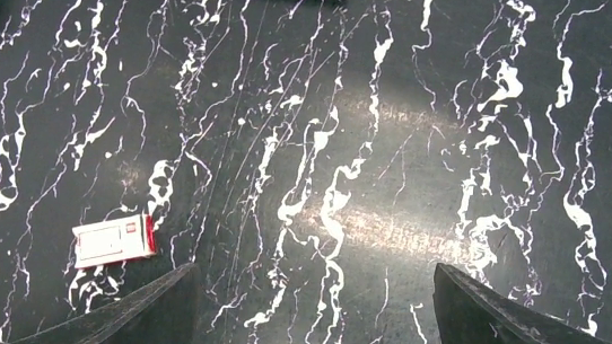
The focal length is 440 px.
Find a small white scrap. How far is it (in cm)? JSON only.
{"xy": [117, 240], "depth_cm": 40.8}
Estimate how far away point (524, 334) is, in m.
0.088
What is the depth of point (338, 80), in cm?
43.4
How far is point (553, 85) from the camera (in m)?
0.420
